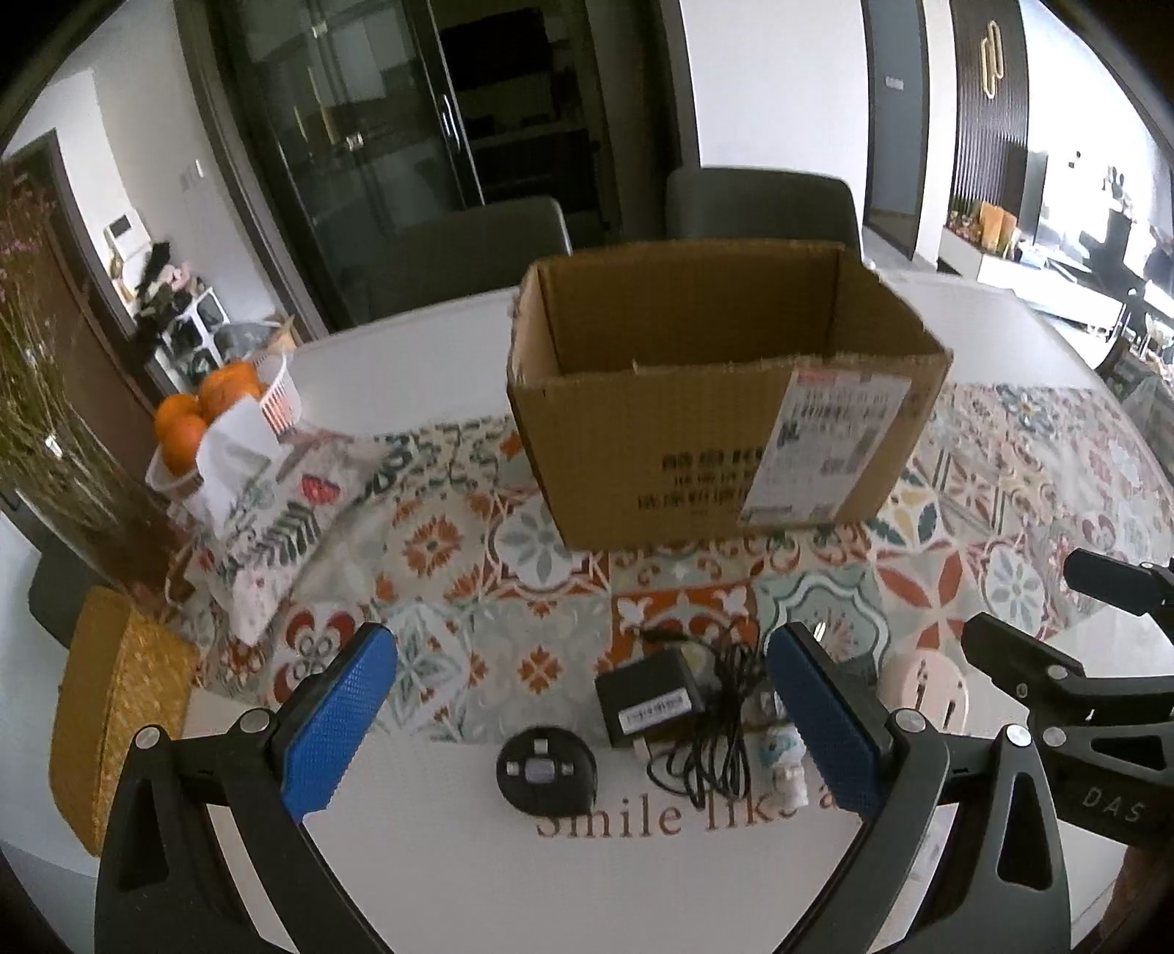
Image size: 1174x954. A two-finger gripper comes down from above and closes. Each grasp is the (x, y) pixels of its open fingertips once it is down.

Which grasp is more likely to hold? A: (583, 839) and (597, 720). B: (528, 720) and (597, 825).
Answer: B

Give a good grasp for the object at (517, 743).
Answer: [[534, 831], [566, 713]]

